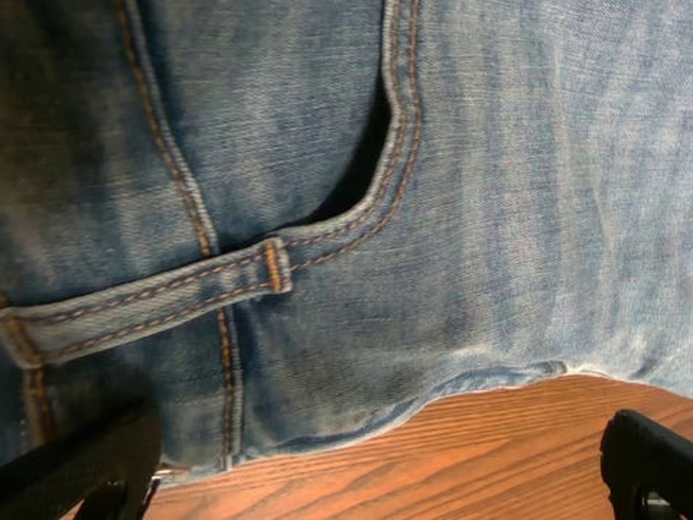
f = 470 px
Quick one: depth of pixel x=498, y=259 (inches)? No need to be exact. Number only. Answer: 6
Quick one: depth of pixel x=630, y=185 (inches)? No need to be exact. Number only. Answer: 7
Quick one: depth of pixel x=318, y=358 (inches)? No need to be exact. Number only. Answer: 6
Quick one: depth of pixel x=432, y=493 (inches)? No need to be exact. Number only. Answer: 9
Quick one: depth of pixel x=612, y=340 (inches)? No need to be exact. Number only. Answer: 8
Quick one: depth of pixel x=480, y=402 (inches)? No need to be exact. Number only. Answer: 9
